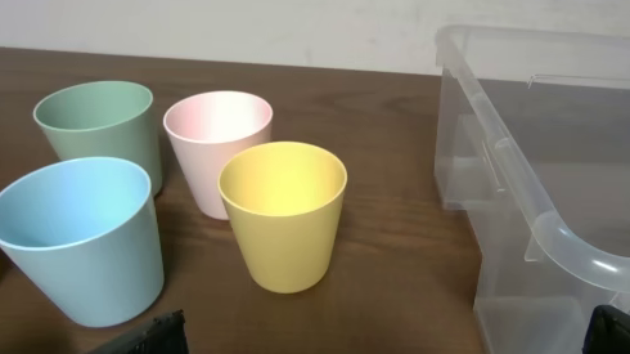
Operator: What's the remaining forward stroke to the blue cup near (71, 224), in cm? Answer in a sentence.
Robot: Along where the gripper points, the separation between its tips and the blue cup near (71, 224) is 15.4 centimetres.
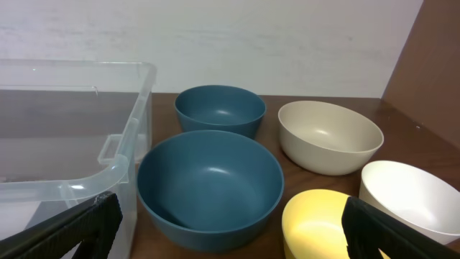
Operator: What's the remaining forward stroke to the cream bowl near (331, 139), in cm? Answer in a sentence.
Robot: Along where the gripper points, the separation between its tips and the cream bowl near (331, 139) is 32.6 centimetres.
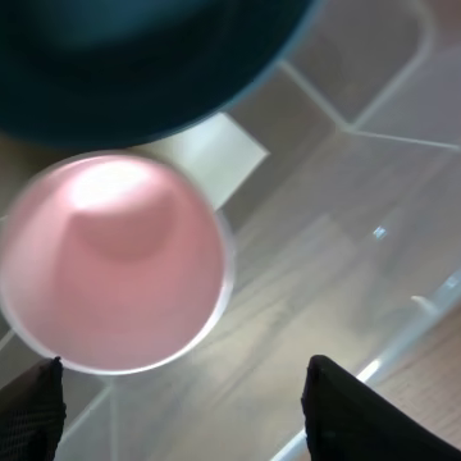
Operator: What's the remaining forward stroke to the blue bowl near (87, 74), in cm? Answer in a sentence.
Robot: Along where the gripper points, the separation between its tips and the blue bowl is 14.4 centimetres.
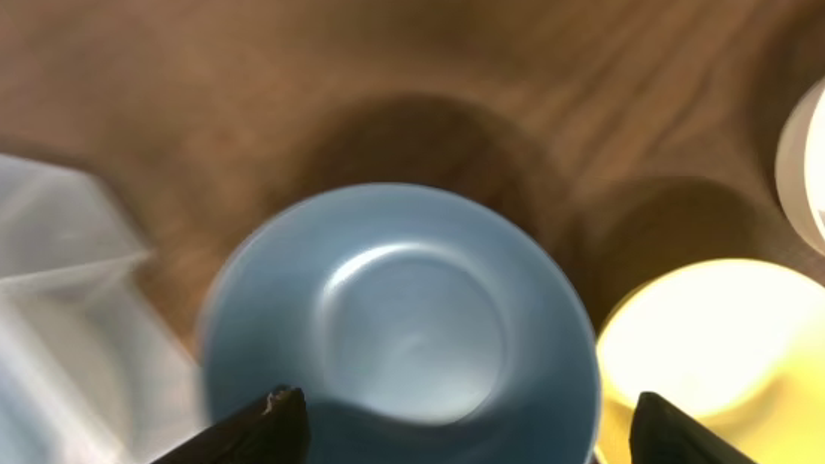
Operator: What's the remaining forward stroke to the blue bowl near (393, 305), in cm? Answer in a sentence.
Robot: Along where the gripper points, the separation between its tips and the blue bowl near (393, 305) is 14.0 centimetres.
